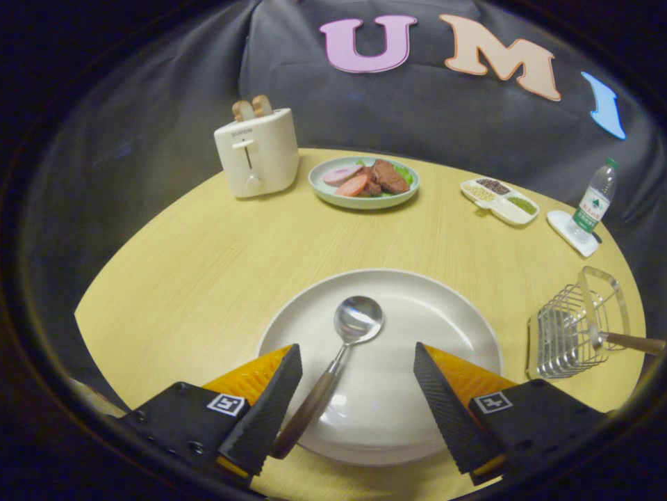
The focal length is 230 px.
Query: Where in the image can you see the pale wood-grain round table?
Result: (206,257)
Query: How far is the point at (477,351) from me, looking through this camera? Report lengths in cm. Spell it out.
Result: sixteen centimetres
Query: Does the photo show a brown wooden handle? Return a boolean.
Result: true
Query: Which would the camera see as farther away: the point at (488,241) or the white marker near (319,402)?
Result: no white marker in this image
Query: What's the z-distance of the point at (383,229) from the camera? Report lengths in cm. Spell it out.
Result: thirty-three centimetres
